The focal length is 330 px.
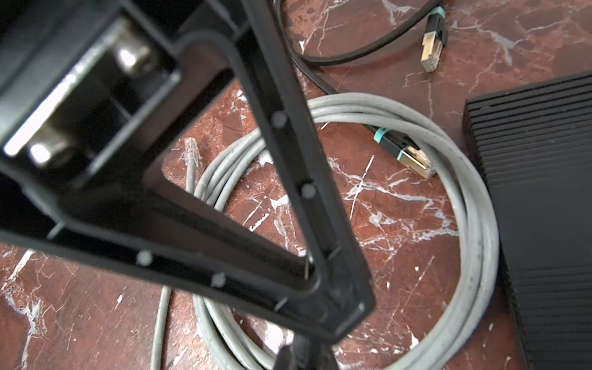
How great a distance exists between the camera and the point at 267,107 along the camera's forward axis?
6.1 cm

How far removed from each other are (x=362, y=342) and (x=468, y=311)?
6.1 cm

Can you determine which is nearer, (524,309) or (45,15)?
(45,15)

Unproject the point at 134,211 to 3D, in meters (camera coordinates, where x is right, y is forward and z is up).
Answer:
(-0.036, 0.074, -0.005)

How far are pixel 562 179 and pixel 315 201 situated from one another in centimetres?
14.9

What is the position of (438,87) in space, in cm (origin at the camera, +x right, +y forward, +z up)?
(9.7, 22.1, 6.2)

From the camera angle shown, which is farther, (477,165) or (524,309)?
(477,165)

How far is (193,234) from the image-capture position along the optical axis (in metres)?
0.078

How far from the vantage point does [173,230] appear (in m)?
0.074

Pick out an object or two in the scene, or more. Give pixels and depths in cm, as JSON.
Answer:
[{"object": "small black plug", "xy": [302, 354], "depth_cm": 8.7}]

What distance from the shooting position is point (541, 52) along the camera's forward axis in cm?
20.2

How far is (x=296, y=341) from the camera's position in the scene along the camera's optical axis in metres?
0.091

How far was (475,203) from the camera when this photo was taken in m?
0.167

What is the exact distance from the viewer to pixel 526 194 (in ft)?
0.518

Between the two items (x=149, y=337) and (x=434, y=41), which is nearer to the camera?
(x=434, y=41)

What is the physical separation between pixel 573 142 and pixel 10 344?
0.438 metres

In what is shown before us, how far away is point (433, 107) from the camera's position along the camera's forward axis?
0.717 ft

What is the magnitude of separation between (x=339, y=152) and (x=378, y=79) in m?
0.060
